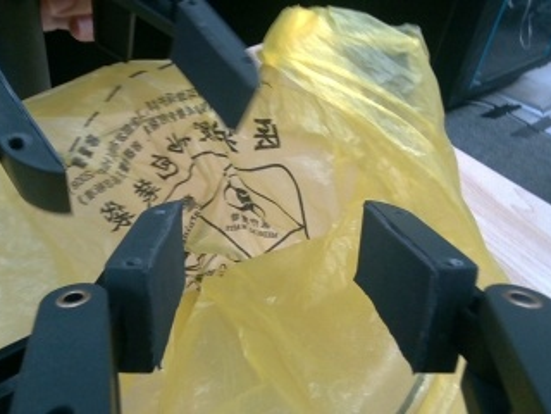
distance from camera to the spot at pixel (288, 37): 7.1 inches
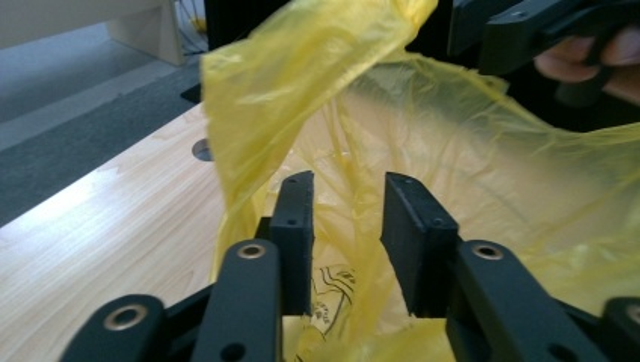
distance from camera to the spot at pixel (192, 35): 79.5 inches
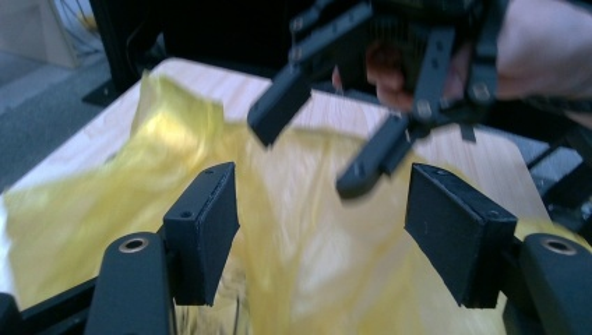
distance from camera to the spot at pixel (585, 131): 13.3 inches
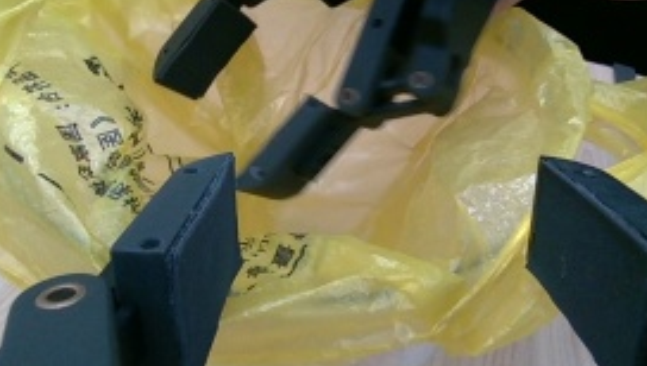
distance from camera to the spot at pixel (550, 219): 3.7 inches
